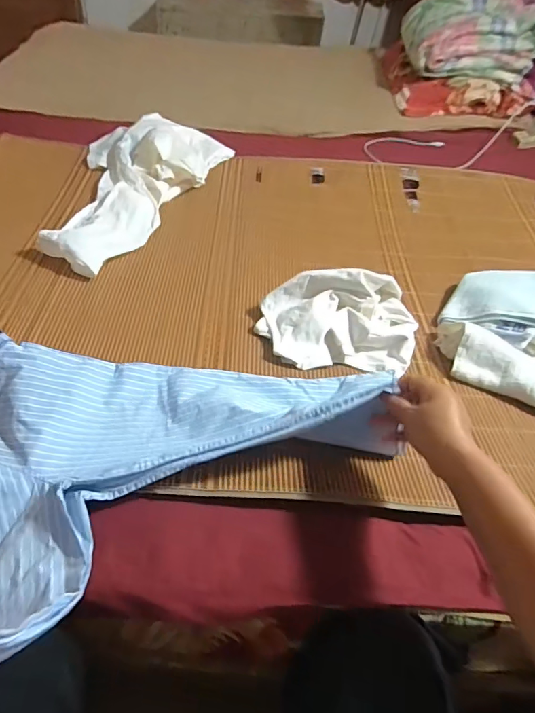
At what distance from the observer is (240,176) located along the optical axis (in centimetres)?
122.3

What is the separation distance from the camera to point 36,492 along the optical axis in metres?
0.505

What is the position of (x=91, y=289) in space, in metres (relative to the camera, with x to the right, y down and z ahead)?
(-0.313, -0.116, 0.828)

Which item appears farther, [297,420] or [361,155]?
[361,155]

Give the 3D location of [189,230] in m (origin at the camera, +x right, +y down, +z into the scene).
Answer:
(-0.169, -0.261, 1.026)

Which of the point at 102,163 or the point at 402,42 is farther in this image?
the point at 402,42

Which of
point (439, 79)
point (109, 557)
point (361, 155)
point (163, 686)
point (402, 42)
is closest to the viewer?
point (109, 557)

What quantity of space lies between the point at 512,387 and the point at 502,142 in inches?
42.46

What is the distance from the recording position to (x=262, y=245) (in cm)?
102.4

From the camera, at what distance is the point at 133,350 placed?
0.740 m

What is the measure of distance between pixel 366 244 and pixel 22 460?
32.52 inches

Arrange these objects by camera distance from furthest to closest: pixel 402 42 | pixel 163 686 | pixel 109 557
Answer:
pixel 402 42
pixel 163 686
pixel 109 557

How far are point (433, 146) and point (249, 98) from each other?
0.614 m

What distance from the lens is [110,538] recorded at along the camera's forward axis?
1.625 feet

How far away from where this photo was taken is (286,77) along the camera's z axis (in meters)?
1.817

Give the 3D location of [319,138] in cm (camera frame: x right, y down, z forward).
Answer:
(14.5, -64.7, 153.7)

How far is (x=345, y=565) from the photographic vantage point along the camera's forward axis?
0.527m

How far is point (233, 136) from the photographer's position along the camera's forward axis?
1471 millimetres

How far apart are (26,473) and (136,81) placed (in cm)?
158.1

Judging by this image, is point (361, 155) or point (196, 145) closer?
point (196, 145)

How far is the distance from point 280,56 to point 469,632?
2.019 meters

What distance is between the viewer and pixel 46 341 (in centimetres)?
72.1

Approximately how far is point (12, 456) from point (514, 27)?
1.932 m
